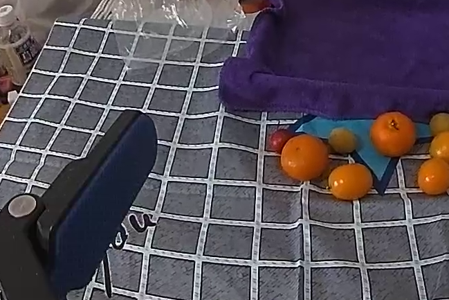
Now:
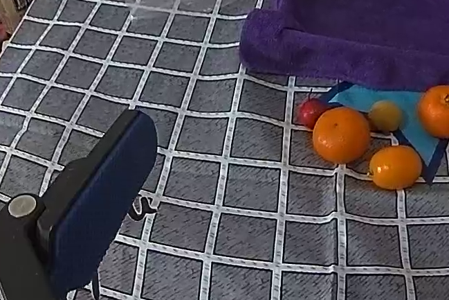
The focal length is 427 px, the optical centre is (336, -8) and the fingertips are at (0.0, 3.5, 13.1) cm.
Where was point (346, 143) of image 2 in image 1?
[307, 163]
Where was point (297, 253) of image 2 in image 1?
[271, 252]
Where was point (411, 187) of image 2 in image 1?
[365, 197]
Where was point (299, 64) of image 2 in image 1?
[269, 101]
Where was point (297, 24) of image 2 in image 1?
[266, 68]
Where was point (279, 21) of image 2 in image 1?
[249, 66]
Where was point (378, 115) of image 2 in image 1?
[335, 140]
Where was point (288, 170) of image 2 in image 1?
[262, 187]
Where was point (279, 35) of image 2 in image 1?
[250, 78]
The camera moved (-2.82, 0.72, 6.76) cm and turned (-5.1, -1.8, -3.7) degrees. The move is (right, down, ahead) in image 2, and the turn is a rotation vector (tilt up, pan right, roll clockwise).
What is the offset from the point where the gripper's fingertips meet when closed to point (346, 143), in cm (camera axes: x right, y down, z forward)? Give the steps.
Same point in image 1: (307, 163)
Lens distortion: too large to triangulate
Depth ≈ 27.8 cm
Right of the camera ≈ 0.7 cm
Down from the camera ≈ 10.2 cm
Offset = (right, down, depth) − fingertips = (0.7, 10.2, 27.8) − (0.0, 3.5, 13.1) = (0.7, 6.7, 14.7) cm
Between the fingers? no
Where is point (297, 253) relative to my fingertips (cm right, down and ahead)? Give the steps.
Same point in image 1: (271, 252)
Lens distortion: too large to triangulate
Depth ≈ 22.6 cm
Right of the camera ≈ -2.4 cm
Down from the camera ≈ 16.0 cm
Offset = (right, down, depth) − fingertips = (-2.4, 16.0, 22.6) − (0.0, 3.5, 13.1) = (-2.4, 12.5, 9.5) cm
Between the fingers? no
